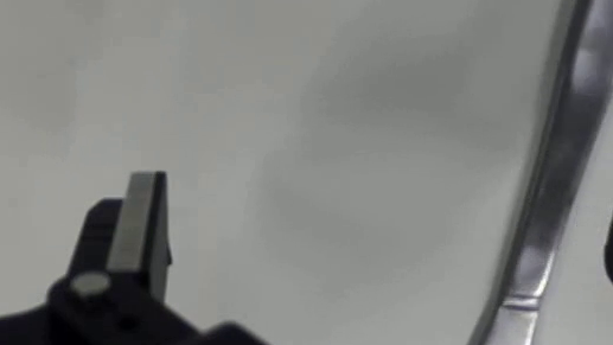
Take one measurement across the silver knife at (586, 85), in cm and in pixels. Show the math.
Real span: about 1.2 cm
Opposite edges: (555, 76), (610, 93)
Span in pixels = sqrt((610 - 555)^2 + (93 - 76)^2) = 58 px
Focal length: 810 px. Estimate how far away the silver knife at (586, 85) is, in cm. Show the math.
Depth = focal length * real span / span in pixels = 810 * 1.2 / 58 = 16.8 cm
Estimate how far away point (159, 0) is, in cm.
17.0
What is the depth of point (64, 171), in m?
0.189
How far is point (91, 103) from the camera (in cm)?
18.1
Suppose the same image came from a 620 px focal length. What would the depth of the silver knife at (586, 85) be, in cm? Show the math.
Depth = focal length * real span / span in pixels = 620 * 1.2 / 58 = 12.8 cm
